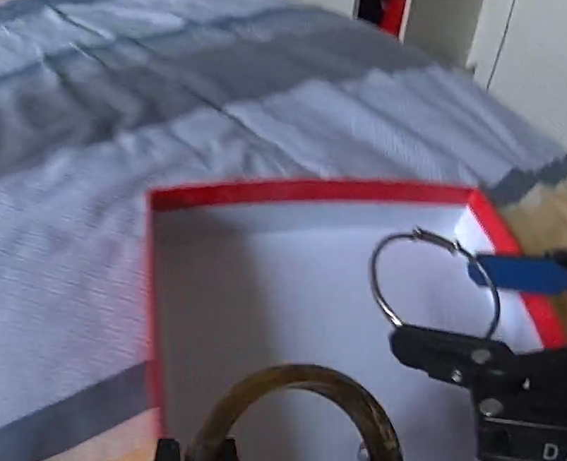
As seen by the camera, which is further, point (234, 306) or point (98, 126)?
point (98, 126)

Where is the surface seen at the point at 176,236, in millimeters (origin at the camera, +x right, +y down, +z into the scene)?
(-58, 3, 235)

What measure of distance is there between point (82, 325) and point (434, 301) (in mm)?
193

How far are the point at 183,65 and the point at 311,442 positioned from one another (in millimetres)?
384

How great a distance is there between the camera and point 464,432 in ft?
0.612

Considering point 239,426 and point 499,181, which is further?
point 499,181

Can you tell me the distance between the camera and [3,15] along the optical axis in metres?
0.674

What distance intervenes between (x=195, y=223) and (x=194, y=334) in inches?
2.51

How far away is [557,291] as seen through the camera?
176mm

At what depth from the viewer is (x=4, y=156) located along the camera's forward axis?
0.946 ft

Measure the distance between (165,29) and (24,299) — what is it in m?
0.452

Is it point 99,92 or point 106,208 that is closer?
point 106,208

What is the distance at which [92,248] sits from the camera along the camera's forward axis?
0.230 m

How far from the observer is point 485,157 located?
0.352 meters

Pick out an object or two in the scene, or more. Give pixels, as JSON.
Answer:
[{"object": "dark brown bangle", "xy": [386, 447]}]

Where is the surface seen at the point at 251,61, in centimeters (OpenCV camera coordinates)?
(-2.6, -18.4, 44.3)

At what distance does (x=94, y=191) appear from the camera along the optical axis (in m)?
0.261

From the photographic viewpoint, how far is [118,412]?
16.5 centimetres
